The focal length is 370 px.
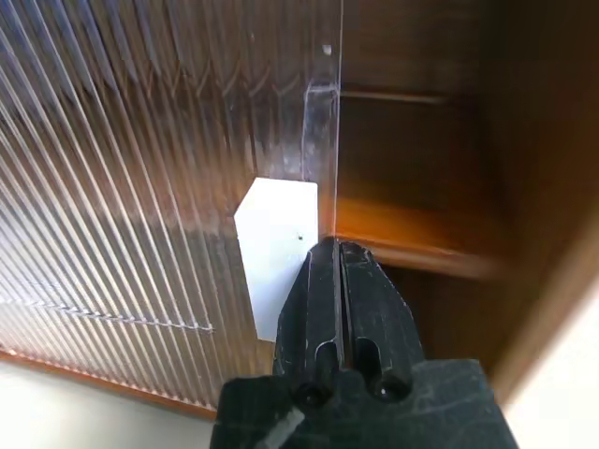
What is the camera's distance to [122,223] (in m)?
0.163

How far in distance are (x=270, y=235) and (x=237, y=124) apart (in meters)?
0.035

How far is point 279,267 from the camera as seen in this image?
0.106 meters

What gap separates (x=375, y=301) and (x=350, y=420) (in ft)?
0.094

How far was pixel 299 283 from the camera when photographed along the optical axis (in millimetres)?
92

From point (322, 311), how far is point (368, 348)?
0.012 metres

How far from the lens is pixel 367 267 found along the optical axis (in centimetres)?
9.3

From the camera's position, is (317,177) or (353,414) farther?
(317,177)

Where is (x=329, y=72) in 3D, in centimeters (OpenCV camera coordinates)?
(0.9, -3.9, 9.3)

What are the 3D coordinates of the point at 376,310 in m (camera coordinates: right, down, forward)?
(0.017, 0.018, 0.078)

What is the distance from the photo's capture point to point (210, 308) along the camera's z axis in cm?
18.2

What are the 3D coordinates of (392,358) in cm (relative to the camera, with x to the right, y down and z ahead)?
(1.8, 2.4, 6.7)

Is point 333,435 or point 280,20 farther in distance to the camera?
point 280,20

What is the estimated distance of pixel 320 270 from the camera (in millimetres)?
93

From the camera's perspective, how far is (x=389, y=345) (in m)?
0.069

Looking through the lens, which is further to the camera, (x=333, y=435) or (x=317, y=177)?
(x=317, y=177)

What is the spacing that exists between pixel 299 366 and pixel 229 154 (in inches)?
2.82

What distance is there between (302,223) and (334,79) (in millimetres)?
38

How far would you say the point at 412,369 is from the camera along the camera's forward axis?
6.4cm

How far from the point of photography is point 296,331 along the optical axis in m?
0.074

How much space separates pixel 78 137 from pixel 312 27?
10.4cm
